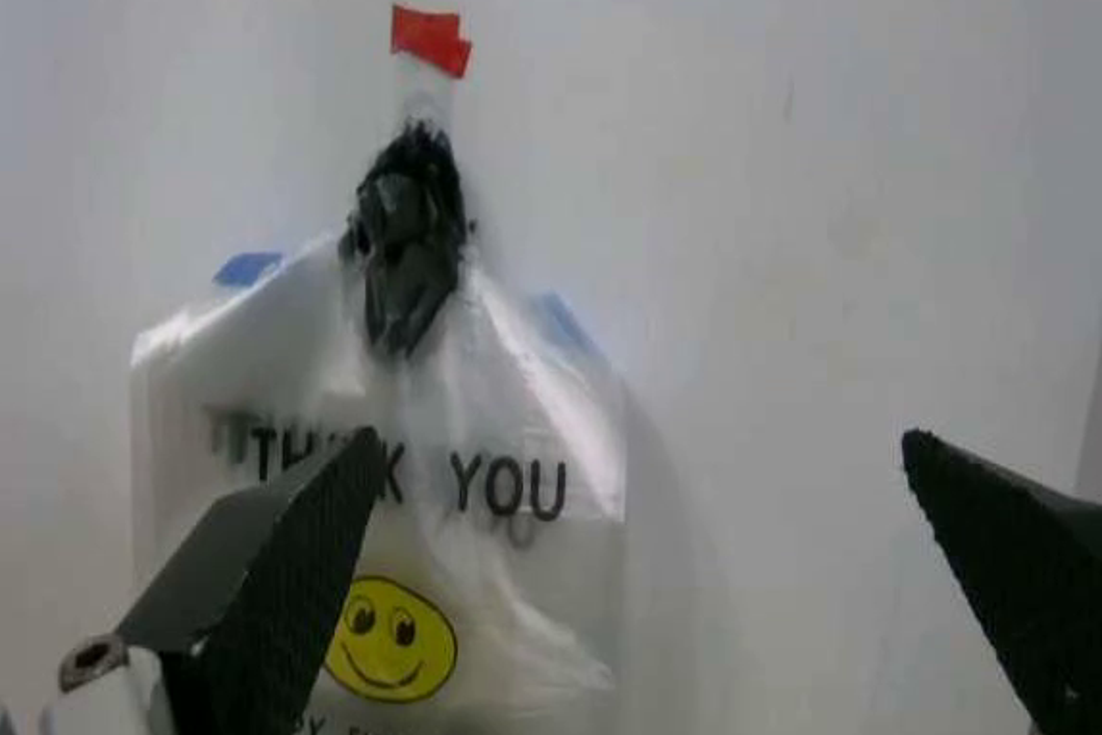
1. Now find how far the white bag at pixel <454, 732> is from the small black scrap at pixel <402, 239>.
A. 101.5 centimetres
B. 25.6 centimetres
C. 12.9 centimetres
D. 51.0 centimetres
B.
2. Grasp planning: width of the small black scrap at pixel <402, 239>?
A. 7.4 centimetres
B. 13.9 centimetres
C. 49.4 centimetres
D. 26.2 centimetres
A.
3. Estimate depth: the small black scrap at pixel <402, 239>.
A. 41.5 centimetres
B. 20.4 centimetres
A.
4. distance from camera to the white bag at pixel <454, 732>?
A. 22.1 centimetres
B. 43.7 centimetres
B.
